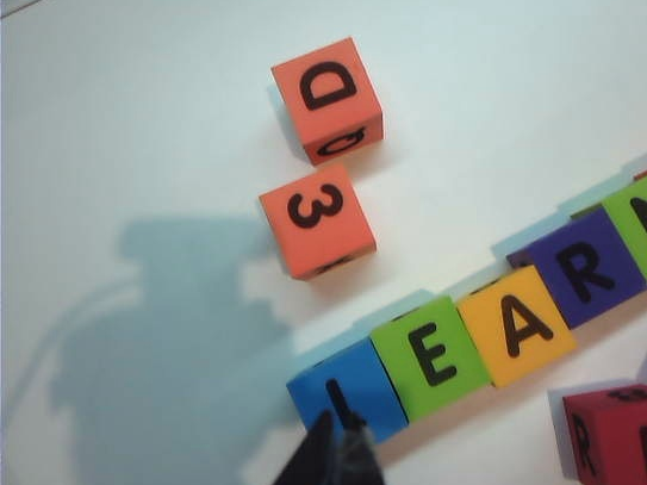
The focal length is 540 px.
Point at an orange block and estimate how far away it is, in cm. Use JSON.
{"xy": [316, 216], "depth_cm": 30.1}
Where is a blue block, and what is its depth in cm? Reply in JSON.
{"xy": [586, 266], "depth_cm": 29.6}
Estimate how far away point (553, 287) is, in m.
0.295
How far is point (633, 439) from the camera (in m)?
0.283
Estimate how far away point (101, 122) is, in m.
0.360
